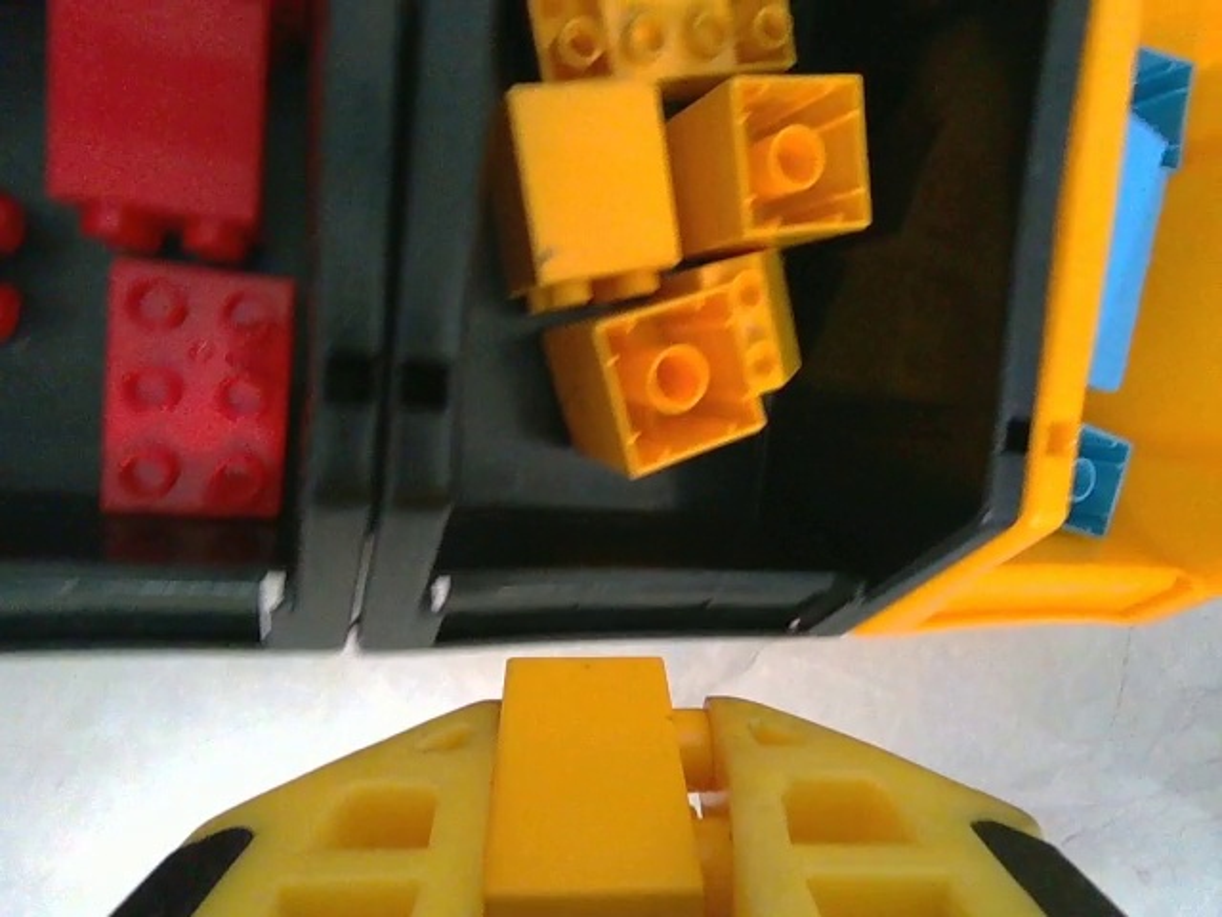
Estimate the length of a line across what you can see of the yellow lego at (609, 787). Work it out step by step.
True size ≈ 1.8 cm
Edges: (491, 787), (686, 787)
Size in pixels = 686 − 491 = 195 px
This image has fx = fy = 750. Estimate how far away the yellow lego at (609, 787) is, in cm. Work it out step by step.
Distance from the camera = focal length × true size ÷ size in pixels = 750 × 1.8 ÷ 195 = 6.9 cm
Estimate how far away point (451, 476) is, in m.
0.11
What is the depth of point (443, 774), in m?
0.07
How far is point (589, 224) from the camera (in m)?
0.15
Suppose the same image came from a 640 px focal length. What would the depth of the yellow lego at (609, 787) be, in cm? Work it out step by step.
Distance from the camera = focal length × true size ÷ size in pixels = 640 × 1.8 ÷ 195 = 5.9 cm
